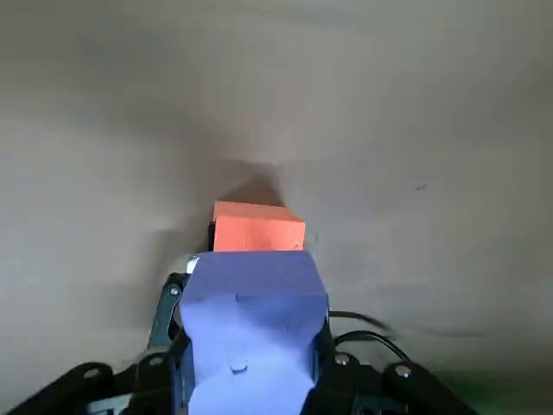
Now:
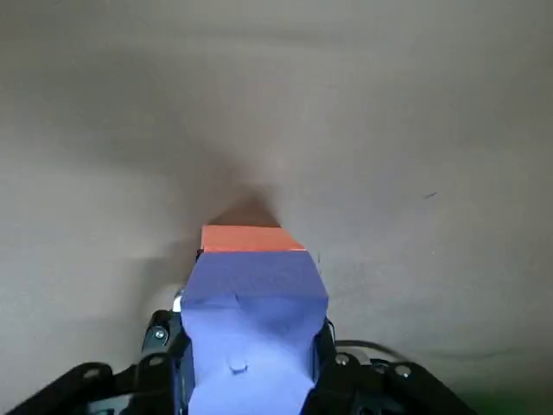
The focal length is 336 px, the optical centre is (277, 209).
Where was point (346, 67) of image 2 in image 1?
[349, 63]
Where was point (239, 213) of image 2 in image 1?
[248, 193]
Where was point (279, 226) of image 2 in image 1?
[284, 205]
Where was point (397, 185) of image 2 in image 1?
[392, 173]
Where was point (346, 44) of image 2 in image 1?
[350, 42]
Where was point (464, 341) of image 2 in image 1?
[447, 319]
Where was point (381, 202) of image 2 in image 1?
[376, 188]
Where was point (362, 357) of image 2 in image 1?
[353, 329]
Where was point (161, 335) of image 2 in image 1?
[175, 292]
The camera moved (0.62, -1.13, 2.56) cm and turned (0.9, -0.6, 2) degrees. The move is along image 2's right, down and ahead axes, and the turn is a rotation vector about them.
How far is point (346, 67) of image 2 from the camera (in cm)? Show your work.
Match in image 1: (349, 63)
Lens distortion: small
With the camera's turn undone = (349, 63) rotated by (-0.9, 0.6, -2) degrees = (347, 66)
Shift in x = 347 - 346 = 1 px, too small to triangulate
Estimated depth ~ 23.8 cm
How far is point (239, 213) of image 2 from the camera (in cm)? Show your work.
Match in image 1: (248, 193)
Lens distortion: small
With the camera's turn undone = (248, 193) rotated by (-0.9, 0.6, -2) degrees = (251, 199)
Shift in y = 199 - 213 = -14 px
Pixels from centre = 199 - 209 = -10 px
Depth = (focal length * move down - pixels from centre * move ahead) / shift = (336 * (-1.13) - (-10) * 2.56) / (-14) = (-379.68 - (-25.6)) / (-14) = -354.08 / (-14) = 25.3 cm
